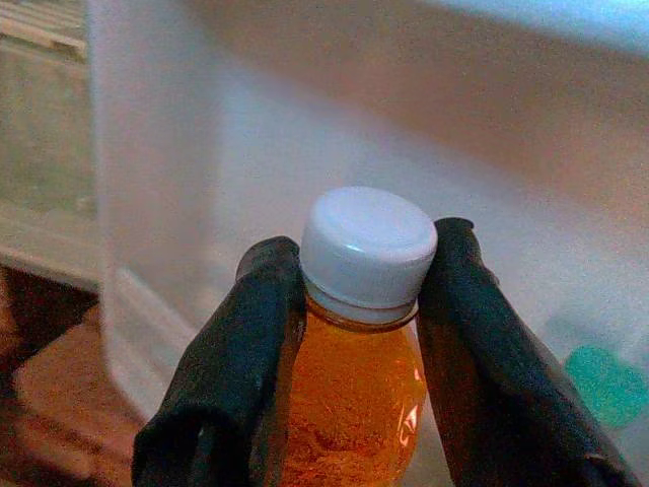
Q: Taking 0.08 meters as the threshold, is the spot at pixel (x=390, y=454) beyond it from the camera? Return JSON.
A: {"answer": true}
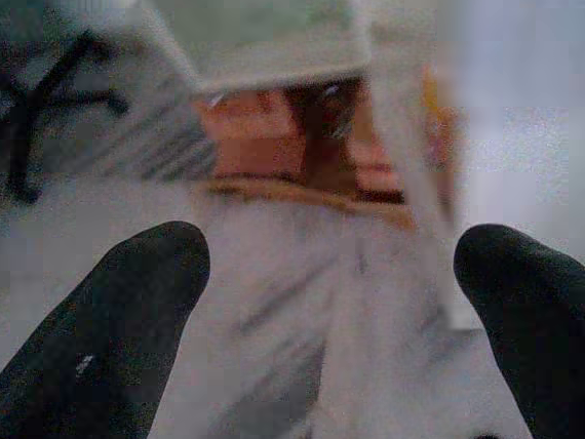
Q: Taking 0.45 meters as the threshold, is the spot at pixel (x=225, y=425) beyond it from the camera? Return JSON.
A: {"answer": true}
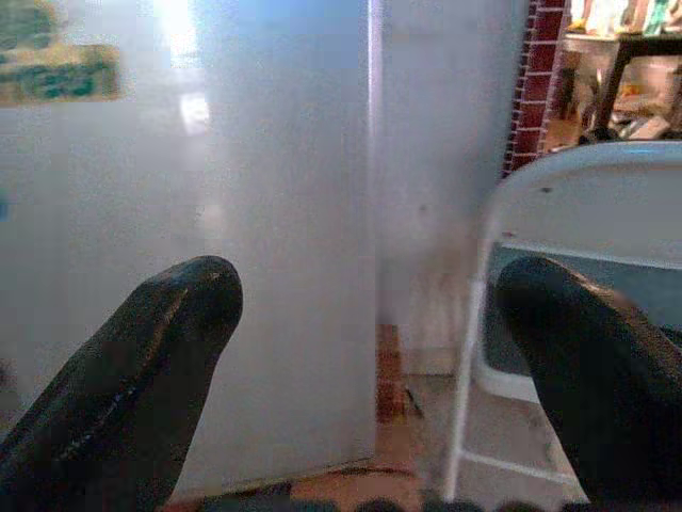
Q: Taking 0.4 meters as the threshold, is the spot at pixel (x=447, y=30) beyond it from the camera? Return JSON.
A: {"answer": true}
